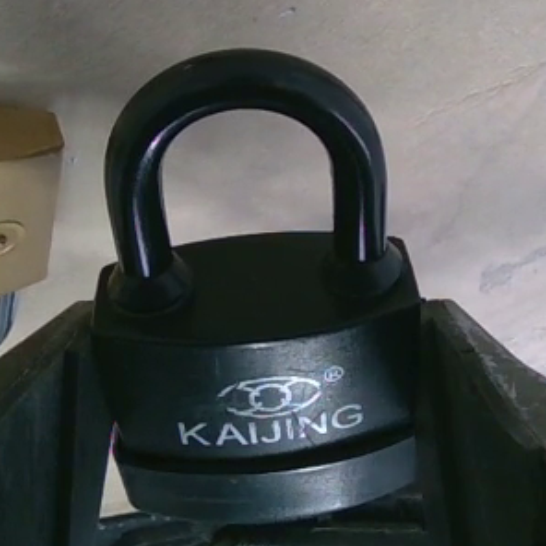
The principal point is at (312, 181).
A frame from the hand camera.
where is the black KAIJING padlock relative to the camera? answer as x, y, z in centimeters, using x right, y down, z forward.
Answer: (-0.9, 2.2, 12.1)
